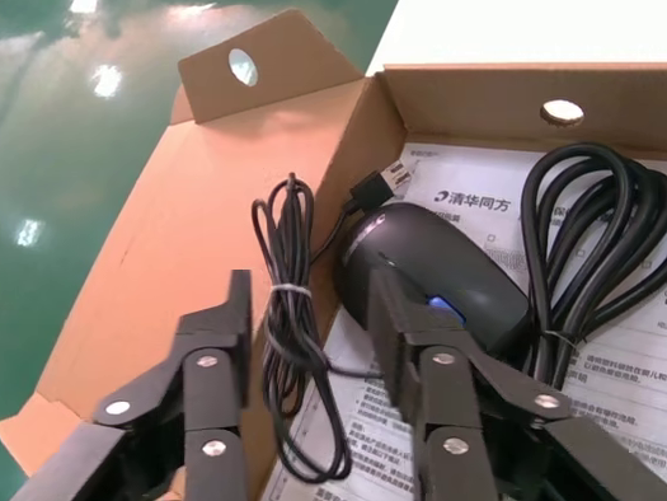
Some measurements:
The depth of the black mouse at (459, 276) is 24.7cm.
Of the two, the surface at (188, 274) and the printed leaflet at (649, 359), the farther is the surface at (188, 274).
Of the surface at (191, 87) and the surface at (337, 64), the camera is farther from the surface at (191, 87).
distance from the printed leaflet at (649, 359) to the black mouse at (459, 276) is roughly 8.4cm
The estimated depth of the surface at (583, 235) from the camera is 27.1cm.
As the crow flies, the surface at (611, 185) to the surface at (665, 182) is 2.0cm.
The distance from the surface at (583, 235) to the surface at (337, 64) is 15.7cm.
The distance from the camera to the surface at (402, 150) comes out to 34.5cm.
